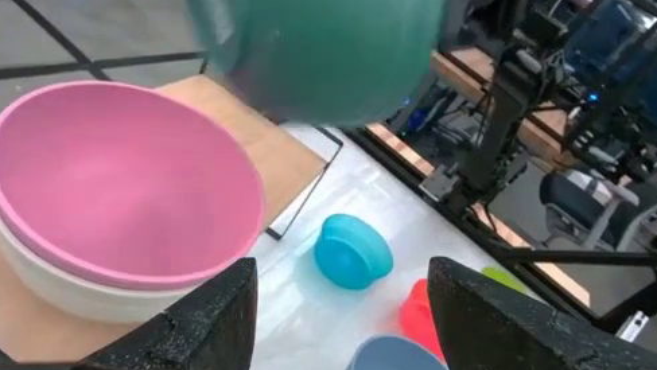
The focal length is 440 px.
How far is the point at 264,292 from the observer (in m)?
0.53

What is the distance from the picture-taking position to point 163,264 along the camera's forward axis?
27.0 centimetres

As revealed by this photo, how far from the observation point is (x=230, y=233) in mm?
268

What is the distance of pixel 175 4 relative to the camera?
9.506ft

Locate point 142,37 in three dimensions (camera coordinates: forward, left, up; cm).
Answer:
(239.6, 104.2, 82.5)

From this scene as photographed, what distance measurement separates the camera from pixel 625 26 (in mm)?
3275

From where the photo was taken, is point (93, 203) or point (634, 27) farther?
point (634, 27)

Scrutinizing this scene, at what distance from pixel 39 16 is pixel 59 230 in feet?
7.79

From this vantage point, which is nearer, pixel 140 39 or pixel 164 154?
pixel 164 154

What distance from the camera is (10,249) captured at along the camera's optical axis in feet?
0.63

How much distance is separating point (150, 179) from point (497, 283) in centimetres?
26.0

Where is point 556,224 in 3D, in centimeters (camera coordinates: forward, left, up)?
(236.1, -120.5, -20.9)

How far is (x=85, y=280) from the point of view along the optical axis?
0.640ft

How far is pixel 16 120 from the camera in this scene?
223 mm

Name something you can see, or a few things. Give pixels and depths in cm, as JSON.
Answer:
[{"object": "white bowl", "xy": [72, 285], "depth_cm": 19.6}]

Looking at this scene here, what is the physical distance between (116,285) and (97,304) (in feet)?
0.08

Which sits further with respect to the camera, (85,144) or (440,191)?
(440,191)

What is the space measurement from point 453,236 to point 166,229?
696mm
